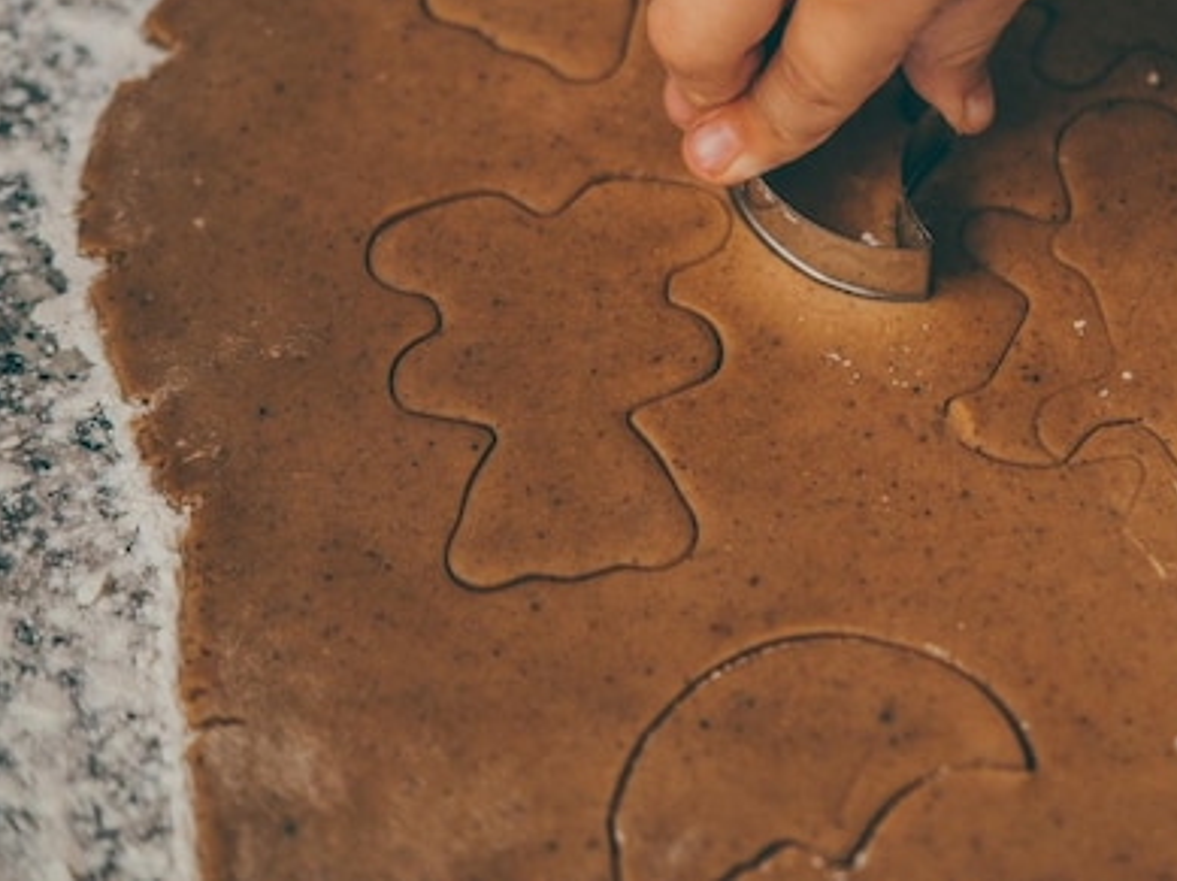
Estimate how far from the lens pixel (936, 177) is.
approximately 0.472 m
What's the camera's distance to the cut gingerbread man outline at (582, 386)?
approximately 0.451 m
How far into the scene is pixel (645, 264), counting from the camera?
approximately 0.462 m
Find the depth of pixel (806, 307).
approximately 0.459 m
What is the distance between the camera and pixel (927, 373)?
approximately 0.452 m
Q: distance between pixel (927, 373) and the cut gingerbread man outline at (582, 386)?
approximately 0.053 m
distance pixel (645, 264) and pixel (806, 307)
approximately 0.026 m
